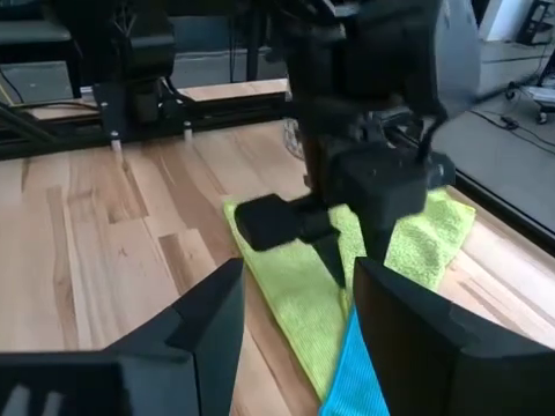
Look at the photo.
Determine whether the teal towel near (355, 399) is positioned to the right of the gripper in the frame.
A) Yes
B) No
A) Yes
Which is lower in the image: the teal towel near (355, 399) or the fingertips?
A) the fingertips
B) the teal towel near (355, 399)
B) the teal towel near (355, 399)
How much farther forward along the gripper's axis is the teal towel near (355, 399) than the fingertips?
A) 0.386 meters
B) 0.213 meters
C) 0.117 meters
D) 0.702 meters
C) 0.117 meters
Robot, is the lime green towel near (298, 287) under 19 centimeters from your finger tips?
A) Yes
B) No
B) No
